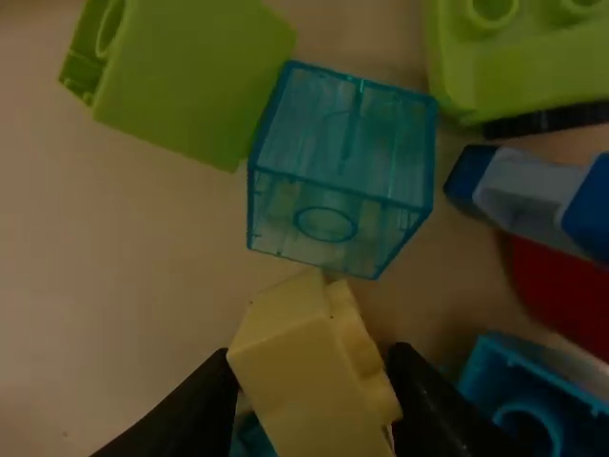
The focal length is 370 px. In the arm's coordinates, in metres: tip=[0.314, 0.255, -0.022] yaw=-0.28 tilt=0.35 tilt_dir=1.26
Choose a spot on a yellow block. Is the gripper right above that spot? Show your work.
Yellow block: pixel (309, 382)
Where the gripper would land: (314, 366)
Gap right in the image ≈ -0.001 m
Gap up in the image ≈ 0.011 m, after correcting for the viewing angle (in raw pixels, the point is below the landing spot)
Image right, in the arm's axes = (cos(yaw), sin(yaw)) = (cos(-0.28), sin(-0.28)) = (0.961, -0.276)
Image up, in the arm's axes = (-sin(yaw), cos(yaw)) = (0.276, 0.961)
Move = gap right × image right + gap up × image up = -0.001 × (0.961, -0.276) + 0.011 × (0.276, 0.961) = (0.002, 0.011) m
Target = tip + move = (0.314, 0.255) + (0.002, 0.011) = (0.316, 0.266) m
Length of the move = √(0.002² + 0.011²) = 0.011 m
Lined up (within 0.02 m)? 0.011 < 0.02, so yes
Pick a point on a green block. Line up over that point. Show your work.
Green block: pixel (191, 80)
Where the gripper would land: (314, 366)
Gap right in the image ≈ -0.022 m
Gap up in the image ≈ 0.065 m
Image right, in the arm's axes = (cos(yaw), sin(yaw)) = (cos(-0.28), sin(-0.28)) = (0.961, -0.276)
Image up, in the arm's axes = (-sin(yaw), cos(yaw)) = (0.276, 0.961)
Move = gap right × image right + gap up × image up = -0.022 × (0.961, -0.276) + 0.065 × (0.276, 0.961) = (-0.003, 0.069) m
Target = tip + move = (0.314, 0.255) + (-0.003, 0.069) = (0.311, 0.324) m
Length of the move = √((-0.003)² + 0.069²) = 0.069 m
Lined up to begin with (within 0.02 m)? 0.069 ≥ 0.02, so no
